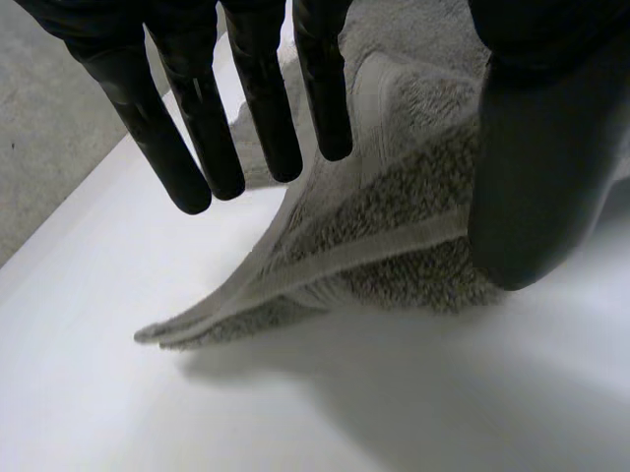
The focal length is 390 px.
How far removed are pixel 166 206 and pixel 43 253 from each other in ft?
0.764

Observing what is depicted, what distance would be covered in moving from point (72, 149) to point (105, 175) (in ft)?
0.336

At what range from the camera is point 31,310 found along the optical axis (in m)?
0.417

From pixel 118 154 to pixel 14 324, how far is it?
29.1cm

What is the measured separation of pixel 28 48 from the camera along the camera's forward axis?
55.2 cm

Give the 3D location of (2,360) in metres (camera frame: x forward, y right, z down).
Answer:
(0.380, -0.311, 0.120)

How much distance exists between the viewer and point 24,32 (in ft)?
1.790

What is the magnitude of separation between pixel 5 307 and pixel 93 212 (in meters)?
0.150

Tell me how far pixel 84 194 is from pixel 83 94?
0.541ft

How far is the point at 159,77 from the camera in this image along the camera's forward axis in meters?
0.669

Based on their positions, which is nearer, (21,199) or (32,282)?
(32,282)

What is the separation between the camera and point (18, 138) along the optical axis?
570 mm

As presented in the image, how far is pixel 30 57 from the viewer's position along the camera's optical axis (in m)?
0.556

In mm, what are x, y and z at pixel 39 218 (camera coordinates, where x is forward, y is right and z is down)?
(610, -439, -33)

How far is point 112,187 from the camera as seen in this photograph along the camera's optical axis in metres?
0.524

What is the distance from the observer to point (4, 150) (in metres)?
0.563

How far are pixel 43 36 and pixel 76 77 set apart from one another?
6.2cm

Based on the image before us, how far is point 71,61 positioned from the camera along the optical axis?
0.587 m

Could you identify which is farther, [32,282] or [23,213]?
[23,213]

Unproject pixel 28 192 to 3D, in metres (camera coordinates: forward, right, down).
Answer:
(0.593, -0.446, -0.073)
